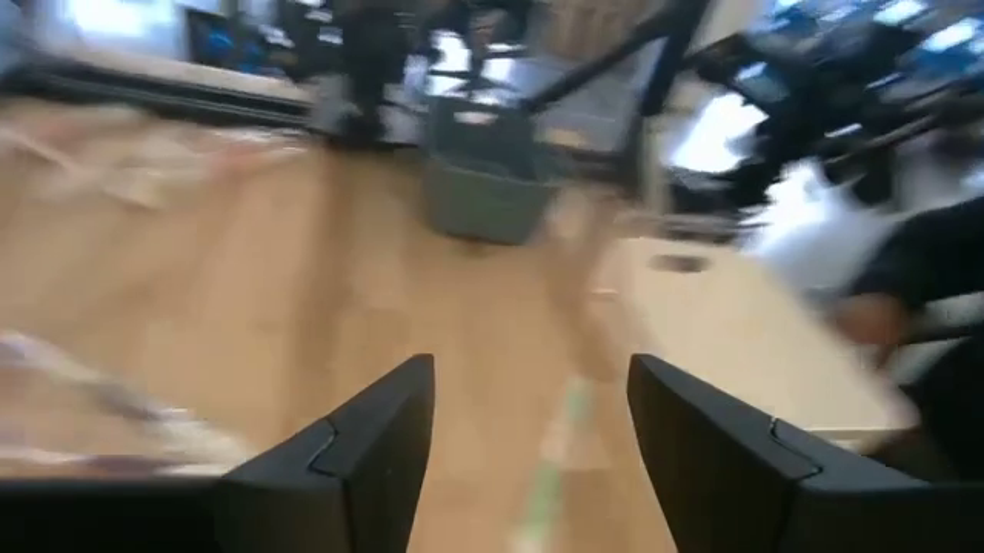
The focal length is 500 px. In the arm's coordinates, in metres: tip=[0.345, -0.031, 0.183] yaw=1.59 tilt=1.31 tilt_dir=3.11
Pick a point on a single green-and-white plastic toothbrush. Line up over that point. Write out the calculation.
Single green-and-white plastic toothbrush: at (557, 446)
Going straight down, the gripper lands: below the image
Error right in the image ≈ 0.069 m
Error up in the image ≈ 0.133 m
Image right, in the arm's axes = (cos(yaw), sin(yaw)) = (cos(1.59), sin(1.59)) = (-0.019, 1.000)
Image up, in the arm's axes = (-sin(yaw), cos(yaw)) = (-1.000, -0.019)
Move = error right · image right + error up · image up = 0.069 · (-0.019, 1.000) + 0.133 · (-1.000, -0.019) = (-0.134, 0.066) m
New position = tip + move = (0.345, -0.031) + (-0.134, 0.066) = (0.211, 0.035) m
Length of the move = √((-0.134)² + 0.066²) = 0.149 m
Lined up to begin with (within 0.02 m)? 0.149 ≥ 0.02, so no
